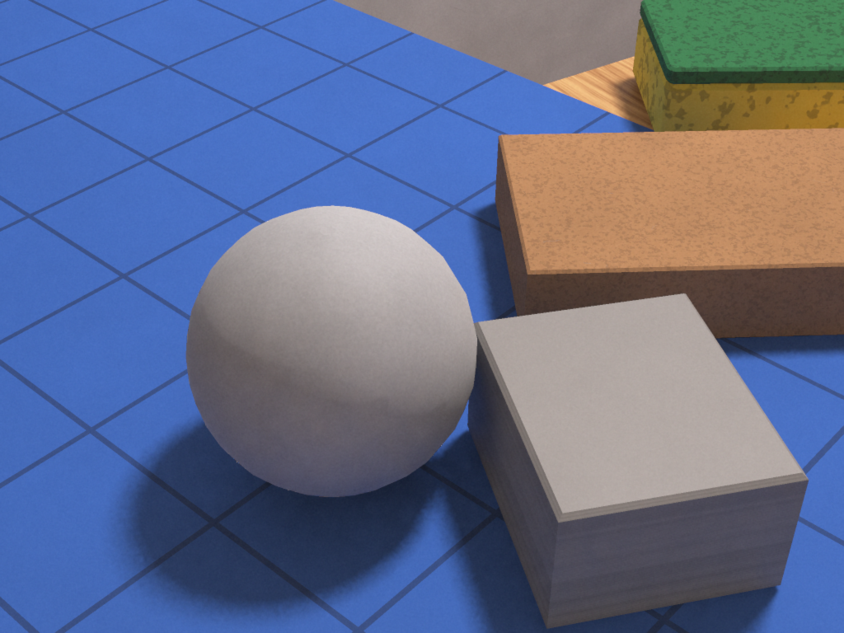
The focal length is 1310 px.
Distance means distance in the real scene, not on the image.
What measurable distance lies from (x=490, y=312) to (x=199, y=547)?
0.11 meters

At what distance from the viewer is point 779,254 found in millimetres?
350

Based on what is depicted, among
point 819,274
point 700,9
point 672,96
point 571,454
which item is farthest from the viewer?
point 700,9

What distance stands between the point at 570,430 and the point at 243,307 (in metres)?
0.07

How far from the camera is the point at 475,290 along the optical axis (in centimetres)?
37.7

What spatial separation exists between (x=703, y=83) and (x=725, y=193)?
2.69 inches

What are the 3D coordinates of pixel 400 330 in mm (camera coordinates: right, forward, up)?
(-4, 273, -3)

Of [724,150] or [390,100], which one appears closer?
[724,150]

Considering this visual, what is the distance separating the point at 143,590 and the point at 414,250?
0.314 ft

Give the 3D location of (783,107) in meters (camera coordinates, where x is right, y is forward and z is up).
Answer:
(0.120, 0.434, 0.069)

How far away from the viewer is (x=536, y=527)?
0.905 ft

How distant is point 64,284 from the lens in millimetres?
377

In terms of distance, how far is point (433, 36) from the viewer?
872 mm

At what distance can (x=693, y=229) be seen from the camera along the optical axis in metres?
0.36

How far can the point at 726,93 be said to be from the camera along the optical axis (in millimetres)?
430

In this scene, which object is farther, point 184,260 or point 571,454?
point 184,260

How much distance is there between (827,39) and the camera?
0.44m
